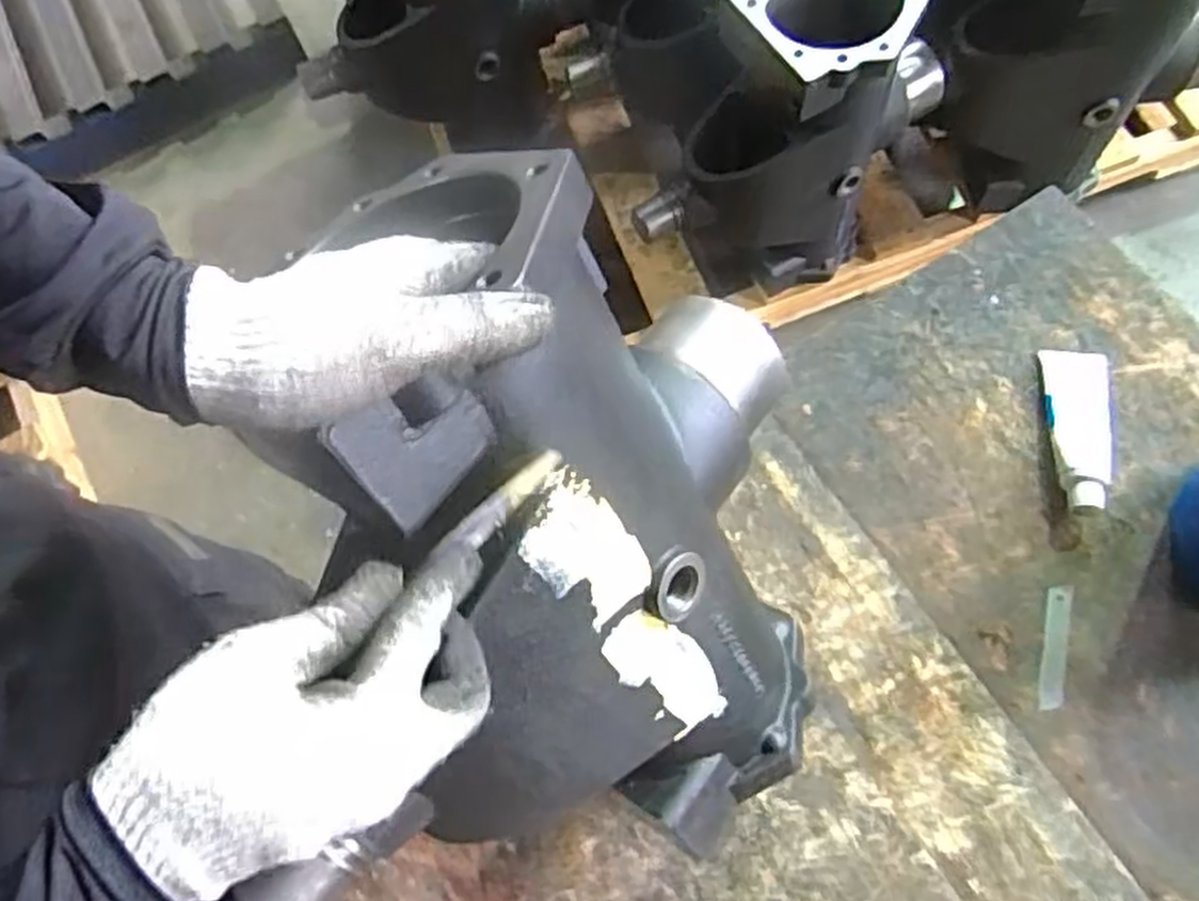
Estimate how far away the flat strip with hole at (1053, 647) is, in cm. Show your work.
Opposite edges: (1060, 586), (1049, 711)
Physical span ≈ 10.1 cm
Span in the image = √((1060 − 1049)² + (711 − 586)²) = 125 px
Focal length ≈ 840 px
Depth = focal length × physical span ÷ span in the image = 840 × 10.1 ÷ 125 = 67.9 cm
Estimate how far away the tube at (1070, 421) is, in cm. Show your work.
Opposite edges: (1071, 350), (1081, 511)
Physical span ≈ 13.8 cm
Span in the image = √((1081 − 1071)² + (511 − 350)²) = 161 px
Depth = focal length × physical span ÷ span in the image = 840 × 13.8 ÷ 161 = 72.0 cm
